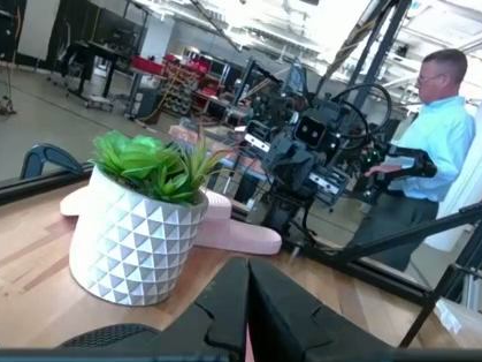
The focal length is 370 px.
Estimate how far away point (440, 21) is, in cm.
423.2
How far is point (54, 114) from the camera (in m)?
4.396
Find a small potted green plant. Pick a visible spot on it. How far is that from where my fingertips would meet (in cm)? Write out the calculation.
Where the fingertips would meet: at (253, 276), depth: about 11.0 cm
Small potted green plant: at (143, 215), depth: about 36.1 cm
Forward = object depth - fingertip depth = 36.1 - 11.0 = 25.1 cm
Right of the fingertips: about -8.3 cm
Down from the fingertips: about -1.5 cm
Straight-line distance = sqrt(forward^2 + right^2 + down^2) = sqrt(25.1^2 + (-8.3)^2 + (-1.5)^2) = 26.5 cm
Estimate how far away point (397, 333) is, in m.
0.565
